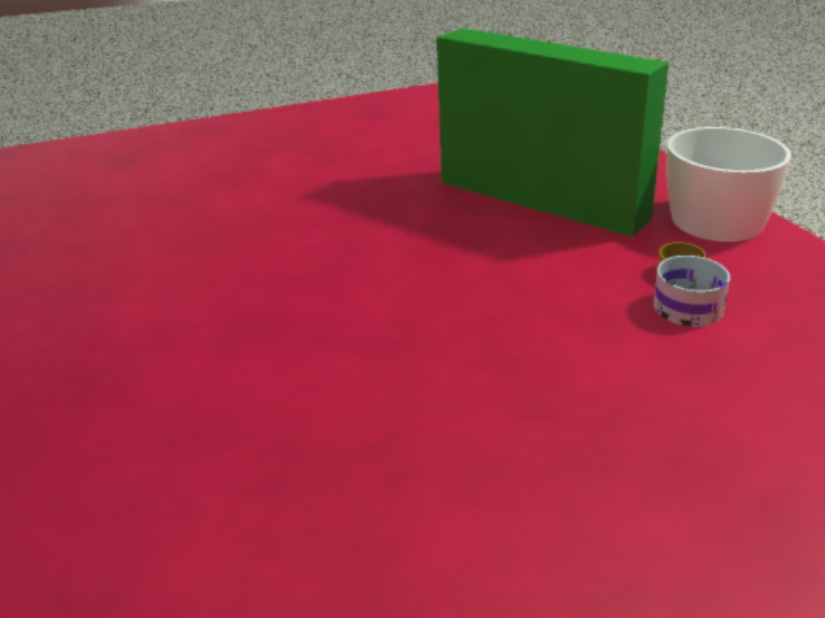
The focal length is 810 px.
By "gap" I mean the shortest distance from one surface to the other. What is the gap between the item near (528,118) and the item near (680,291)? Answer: 3.4 inches
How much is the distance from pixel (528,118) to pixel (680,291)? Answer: 8.8 inches
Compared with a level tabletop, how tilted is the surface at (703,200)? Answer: 81°
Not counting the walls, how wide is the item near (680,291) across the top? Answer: 1.9 inches
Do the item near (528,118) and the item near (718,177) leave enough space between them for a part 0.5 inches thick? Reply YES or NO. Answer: NO
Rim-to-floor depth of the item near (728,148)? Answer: 2.5 inches
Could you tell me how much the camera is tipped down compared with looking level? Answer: 33°
